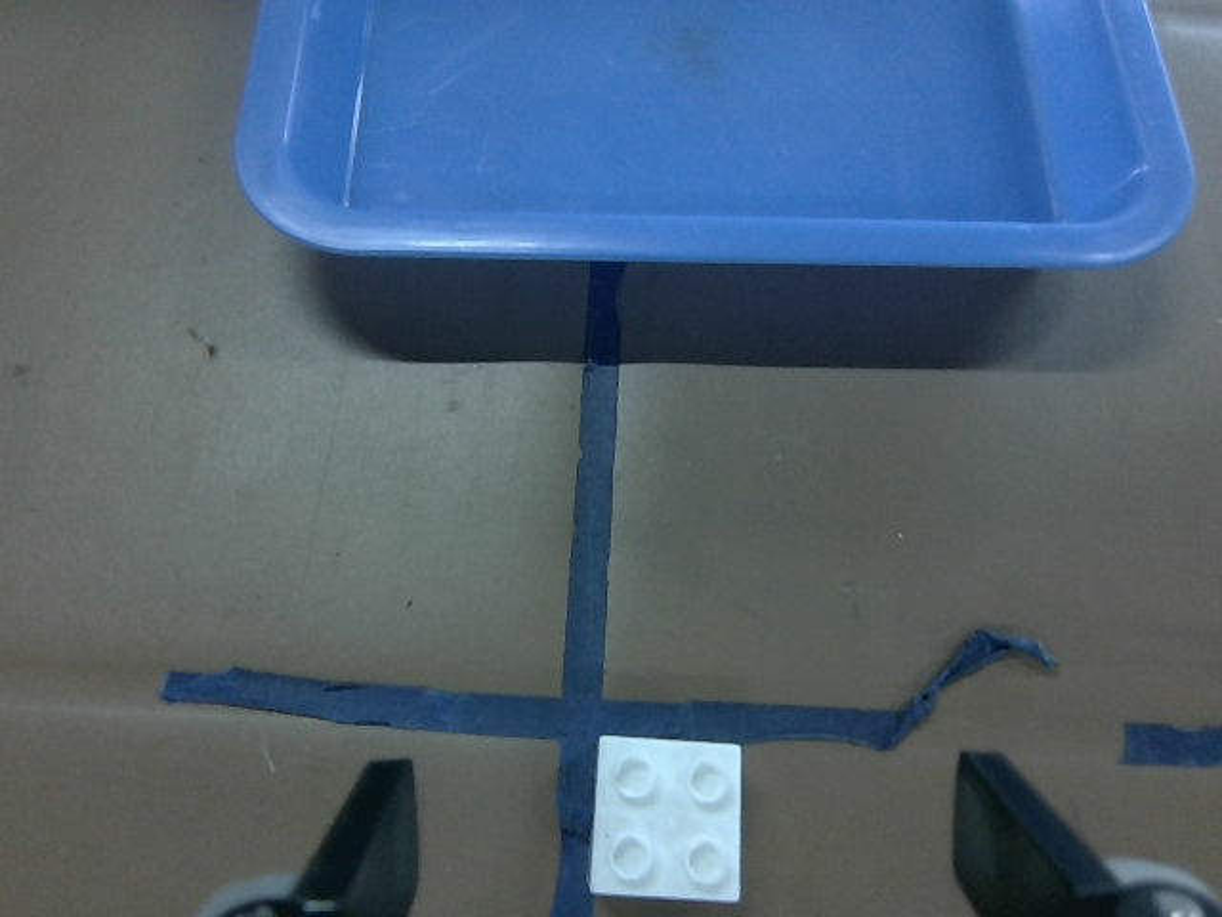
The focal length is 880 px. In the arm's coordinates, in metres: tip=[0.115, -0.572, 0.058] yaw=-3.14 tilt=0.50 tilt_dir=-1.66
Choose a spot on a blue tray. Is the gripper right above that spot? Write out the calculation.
Blue tray: pixel (804, 132)
Going straight down, the gripper lands at: (663, 793)
Offset right in the picture ≈ 0.052 m
Offset up in the picture ≈ 0.199 m
Picture right, in the arm's axes = (cos(yaw), sin(yaw)) = (cos(-3.14), sin(-3.14)) = (-1.000, -0.002)
Picture up, in the arm's axes = (-sin(yaw), cos(yaw)) = (0.002, -1.000)
Move = offset right × picture right + offset up × picture up = 0.052 × (-1.000, -0.002) + 0.199 × (0.002, -1.000) = (-0.052, -0.199) m
Target = tip + move = (0.115, -0.572) + (-0.052, -0.199) = (0.063, -0.771) m
Distance to move = √((-0.052)² + (-0.199)²) = 0.206 m
Lined up (within 0.02 m)? 0.206 ≥ 0.02, so no
